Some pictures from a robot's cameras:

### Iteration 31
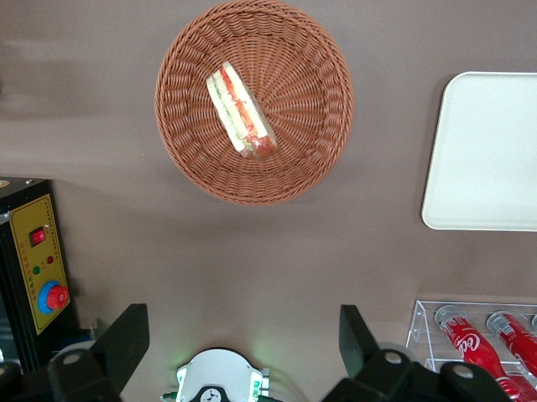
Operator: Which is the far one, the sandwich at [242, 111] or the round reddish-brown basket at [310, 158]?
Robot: round reddish-brown basket
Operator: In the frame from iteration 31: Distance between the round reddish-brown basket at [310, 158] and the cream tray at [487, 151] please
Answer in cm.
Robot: 30.1
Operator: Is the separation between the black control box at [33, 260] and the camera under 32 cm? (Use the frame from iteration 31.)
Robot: no

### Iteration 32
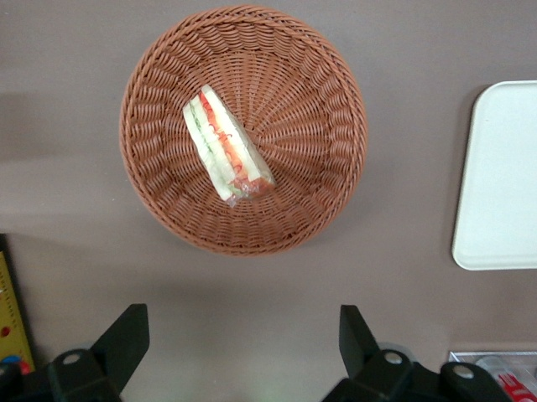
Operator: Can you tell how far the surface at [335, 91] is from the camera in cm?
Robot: 38.0
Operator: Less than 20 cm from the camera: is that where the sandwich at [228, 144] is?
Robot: no

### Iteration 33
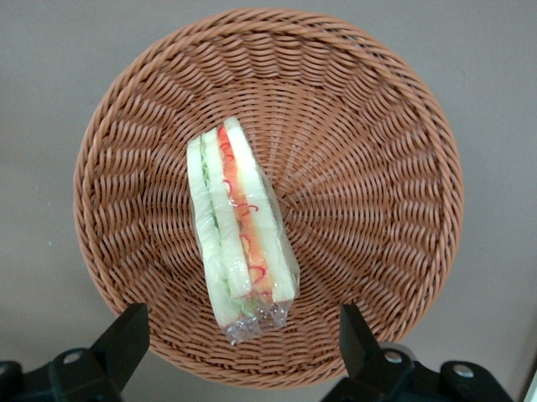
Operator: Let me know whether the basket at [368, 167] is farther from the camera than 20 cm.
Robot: yes
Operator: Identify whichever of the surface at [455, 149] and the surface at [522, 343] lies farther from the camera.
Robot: surface at [522, 343]
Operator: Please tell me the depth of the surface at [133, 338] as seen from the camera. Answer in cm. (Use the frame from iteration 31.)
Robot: 13.2
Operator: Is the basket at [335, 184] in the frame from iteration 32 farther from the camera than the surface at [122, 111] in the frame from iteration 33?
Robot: yes
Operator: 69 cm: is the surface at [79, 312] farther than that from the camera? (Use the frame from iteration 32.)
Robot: no
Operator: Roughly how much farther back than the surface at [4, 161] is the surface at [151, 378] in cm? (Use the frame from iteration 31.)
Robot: 16.7
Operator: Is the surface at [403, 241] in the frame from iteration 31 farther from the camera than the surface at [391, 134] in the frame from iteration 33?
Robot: yes
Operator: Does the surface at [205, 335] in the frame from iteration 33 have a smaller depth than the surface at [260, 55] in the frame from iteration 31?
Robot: yes
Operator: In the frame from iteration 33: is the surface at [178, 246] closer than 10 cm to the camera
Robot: no
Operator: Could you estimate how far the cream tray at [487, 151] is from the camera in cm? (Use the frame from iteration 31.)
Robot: 54.6
